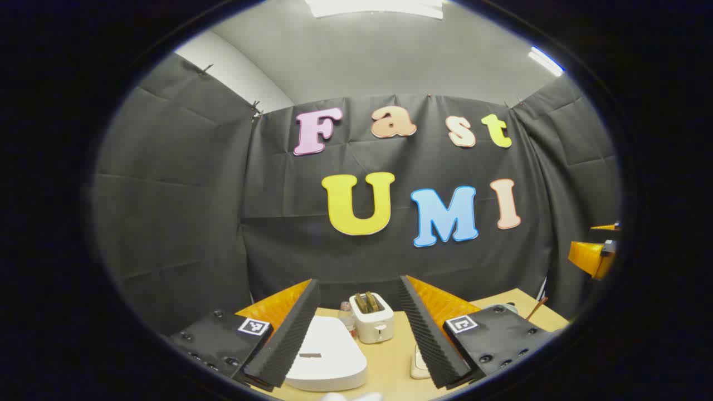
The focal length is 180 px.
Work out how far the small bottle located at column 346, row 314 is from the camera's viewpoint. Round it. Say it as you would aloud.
Fifty-two centimetres.

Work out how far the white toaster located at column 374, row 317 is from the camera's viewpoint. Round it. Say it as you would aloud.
Forty-nine centimetres.

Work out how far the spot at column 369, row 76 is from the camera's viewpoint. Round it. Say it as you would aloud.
One hundred ninety-three centimetres.

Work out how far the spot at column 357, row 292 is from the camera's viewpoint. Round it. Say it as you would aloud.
Eighty-one centimetres.

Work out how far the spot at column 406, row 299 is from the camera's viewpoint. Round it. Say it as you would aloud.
Twelve centimetres.

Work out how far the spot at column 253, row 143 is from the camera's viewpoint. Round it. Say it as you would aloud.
One hundred centimetres.

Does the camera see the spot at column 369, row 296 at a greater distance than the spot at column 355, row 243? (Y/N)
N.

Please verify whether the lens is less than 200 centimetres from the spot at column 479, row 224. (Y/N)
Y.

